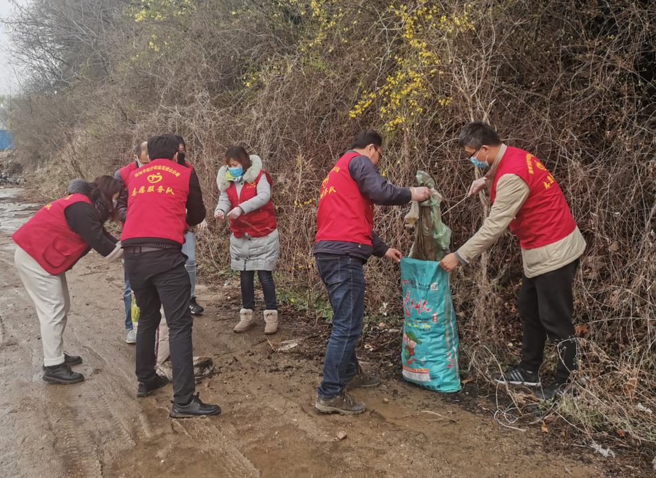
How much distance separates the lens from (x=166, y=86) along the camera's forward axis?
9062mm

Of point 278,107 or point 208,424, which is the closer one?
point 208,424

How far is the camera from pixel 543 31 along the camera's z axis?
14.4 feet

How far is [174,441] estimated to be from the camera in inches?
117

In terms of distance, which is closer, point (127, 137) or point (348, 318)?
point (348, 318)

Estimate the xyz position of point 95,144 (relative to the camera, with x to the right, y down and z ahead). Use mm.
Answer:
(-5895, -2407, 12195)

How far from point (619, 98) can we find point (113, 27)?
43.7 feet

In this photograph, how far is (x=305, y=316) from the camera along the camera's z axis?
5.21m

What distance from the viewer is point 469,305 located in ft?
14.8

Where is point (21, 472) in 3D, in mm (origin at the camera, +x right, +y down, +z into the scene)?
(-1738, 1328, 2730)

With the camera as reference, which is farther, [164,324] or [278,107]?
[278,107]

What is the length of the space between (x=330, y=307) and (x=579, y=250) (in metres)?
2.70

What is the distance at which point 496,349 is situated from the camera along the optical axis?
397 centimetres

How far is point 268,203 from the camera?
475cm

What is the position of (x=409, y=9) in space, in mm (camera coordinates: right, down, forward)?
(870, -2442, 5113)

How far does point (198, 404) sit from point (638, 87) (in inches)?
172

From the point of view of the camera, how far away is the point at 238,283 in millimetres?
6406

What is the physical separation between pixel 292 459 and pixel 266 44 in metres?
6.99

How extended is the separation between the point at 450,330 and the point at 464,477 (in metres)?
1.12

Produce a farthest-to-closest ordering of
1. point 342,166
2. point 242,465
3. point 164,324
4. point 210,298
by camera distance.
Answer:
point 210,298 > point 164,324 > point 342,166 > point 242,465

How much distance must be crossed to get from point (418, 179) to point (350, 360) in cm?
137

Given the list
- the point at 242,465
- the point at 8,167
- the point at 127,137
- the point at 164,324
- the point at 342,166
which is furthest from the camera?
the point at 8,167

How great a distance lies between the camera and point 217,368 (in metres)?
4.07
